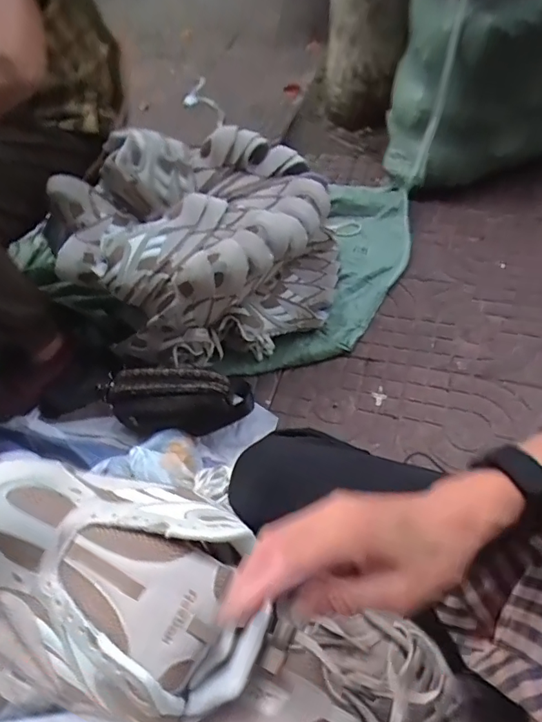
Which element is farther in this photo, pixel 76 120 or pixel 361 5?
pixel 361 5

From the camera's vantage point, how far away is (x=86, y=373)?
112.6 cm

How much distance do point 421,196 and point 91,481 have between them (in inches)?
44.90

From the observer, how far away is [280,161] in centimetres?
93.1

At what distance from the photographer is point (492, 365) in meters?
0.96

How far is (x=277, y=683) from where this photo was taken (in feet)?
1.26

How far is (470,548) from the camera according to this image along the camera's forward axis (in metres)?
0.27

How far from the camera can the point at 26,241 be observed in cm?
132.3

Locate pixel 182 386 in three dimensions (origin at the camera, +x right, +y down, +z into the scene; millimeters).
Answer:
(-155, 45, 861)

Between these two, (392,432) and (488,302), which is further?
(488,302)

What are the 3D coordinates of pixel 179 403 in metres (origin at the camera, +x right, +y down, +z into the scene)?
(-0.163, 0.075, 0.878)

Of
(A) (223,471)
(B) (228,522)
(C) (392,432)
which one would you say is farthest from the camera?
(C) (392,432)

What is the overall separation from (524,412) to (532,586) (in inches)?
23.96

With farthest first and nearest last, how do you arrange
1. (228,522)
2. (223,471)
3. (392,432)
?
1. (392,432)
2. (223,471)
3. (228,522)

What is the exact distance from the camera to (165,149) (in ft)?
2.96

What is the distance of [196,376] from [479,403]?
1.728 ft

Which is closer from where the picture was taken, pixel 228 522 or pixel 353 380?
pixel 228 522

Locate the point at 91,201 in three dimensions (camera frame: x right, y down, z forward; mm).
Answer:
(-329, -293, 902)

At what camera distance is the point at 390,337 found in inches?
40.78

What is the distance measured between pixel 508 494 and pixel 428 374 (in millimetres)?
695

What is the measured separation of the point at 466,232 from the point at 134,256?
75.5 centimetres

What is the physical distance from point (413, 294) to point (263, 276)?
0.40m

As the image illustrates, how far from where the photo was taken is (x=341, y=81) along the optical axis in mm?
1365
